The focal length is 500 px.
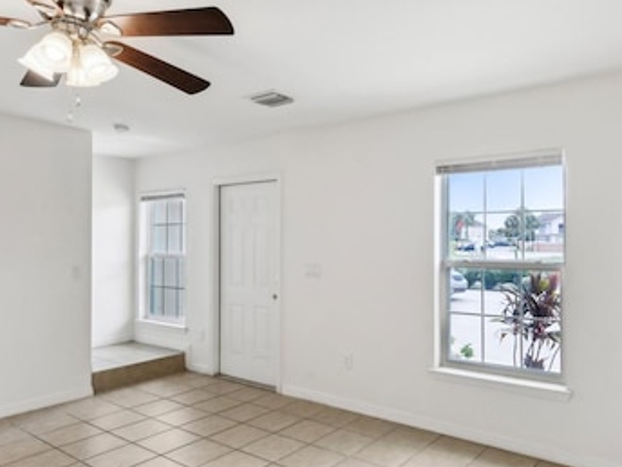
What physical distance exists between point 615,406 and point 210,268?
381cm

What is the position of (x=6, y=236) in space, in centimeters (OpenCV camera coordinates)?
(-245, 3, 419)

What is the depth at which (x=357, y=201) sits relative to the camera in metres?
4.11

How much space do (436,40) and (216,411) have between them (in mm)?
3254

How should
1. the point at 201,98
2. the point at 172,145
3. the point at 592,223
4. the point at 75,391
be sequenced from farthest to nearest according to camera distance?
the point at 172,145
the point at 75,391
the point at 201,98
the point at 592,223

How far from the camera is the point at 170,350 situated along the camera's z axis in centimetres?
564

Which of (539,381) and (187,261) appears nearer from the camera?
(539,381)

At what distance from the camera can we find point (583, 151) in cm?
300

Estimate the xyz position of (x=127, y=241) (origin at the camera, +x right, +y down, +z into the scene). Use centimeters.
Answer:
(-222, 11, 621)

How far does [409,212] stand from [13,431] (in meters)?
3.36

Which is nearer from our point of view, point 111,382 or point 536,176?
point 536,176

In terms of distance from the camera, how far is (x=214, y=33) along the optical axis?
1839 mm

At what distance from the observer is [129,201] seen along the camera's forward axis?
6.20 m

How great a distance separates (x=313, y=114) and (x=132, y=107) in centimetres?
137

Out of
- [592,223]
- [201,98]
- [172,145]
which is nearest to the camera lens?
[592,223]

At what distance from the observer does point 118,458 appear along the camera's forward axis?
3.25m

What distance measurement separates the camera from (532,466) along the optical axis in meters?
3.00

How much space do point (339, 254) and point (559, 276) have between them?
1755 mm

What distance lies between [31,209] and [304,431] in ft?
9.54

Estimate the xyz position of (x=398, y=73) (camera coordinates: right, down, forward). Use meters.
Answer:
(0.53, -0.95, 3.01)

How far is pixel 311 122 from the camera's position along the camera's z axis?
425 centimetres

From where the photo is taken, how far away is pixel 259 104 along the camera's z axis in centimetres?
372
